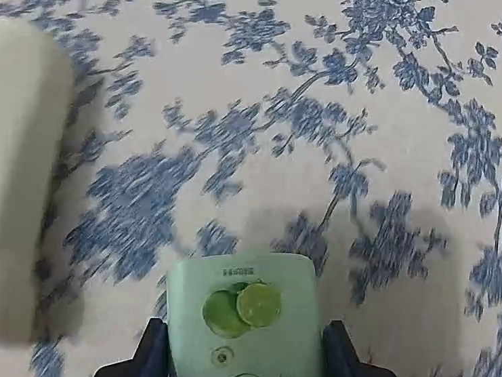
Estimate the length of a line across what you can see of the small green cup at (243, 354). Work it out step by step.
Real span ≈ 4.1 cm
Edges: (170, 358), (322, 351)
Span in pixels = √((322 - 170)² + (358 - 351)²) = 152 px
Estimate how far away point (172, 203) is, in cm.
18.8
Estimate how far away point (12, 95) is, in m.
0.14
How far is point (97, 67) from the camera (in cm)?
21.6
